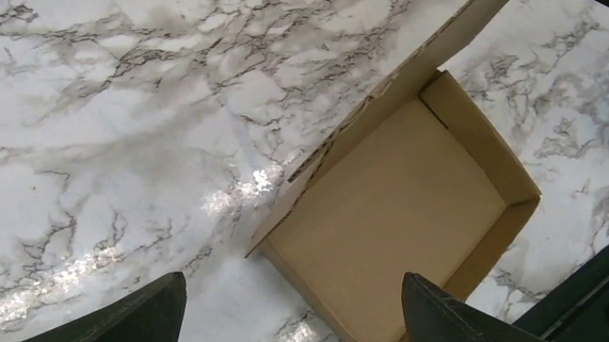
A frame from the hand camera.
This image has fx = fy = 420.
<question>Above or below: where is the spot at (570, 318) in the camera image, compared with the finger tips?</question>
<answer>below</answer>
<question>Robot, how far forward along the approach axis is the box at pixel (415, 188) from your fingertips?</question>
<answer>approx. 0.161 m</answer>
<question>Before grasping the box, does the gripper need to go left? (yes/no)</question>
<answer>no</answer>
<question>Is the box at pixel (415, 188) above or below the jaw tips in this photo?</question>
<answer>above</answer>
